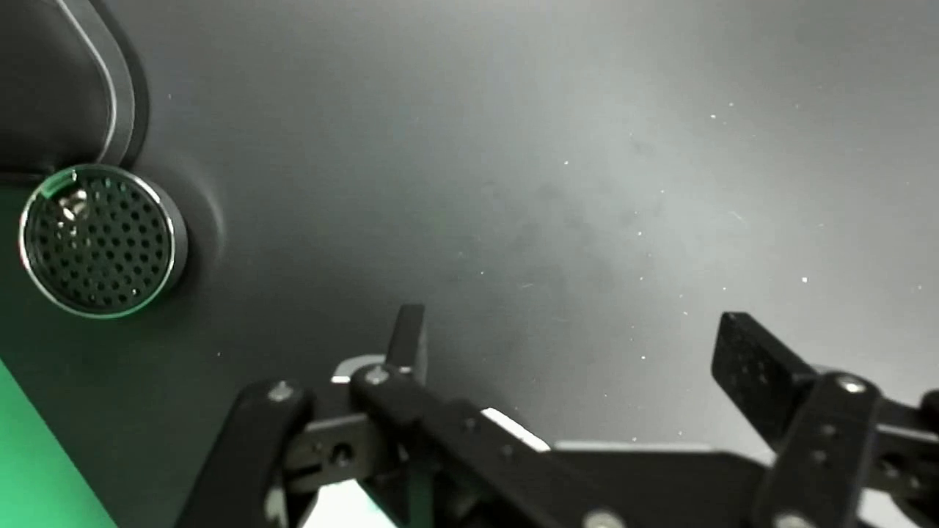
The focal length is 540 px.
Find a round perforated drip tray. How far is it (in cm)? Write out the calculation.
Location: (102, 243)
Edge pixels: (53, 174), (149, 303)
Apparent size = √((149 - 53)² + (303 - 174)²) = 161 px
True size ≈ 9.0 cm
Distance = focal length · true size / apparent size = 540 · 9.0 / 161 = 30.2 cm
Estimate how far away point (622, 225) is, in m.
0.347
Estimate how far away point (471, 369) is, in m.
0.357
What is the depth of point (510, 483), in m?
0.078
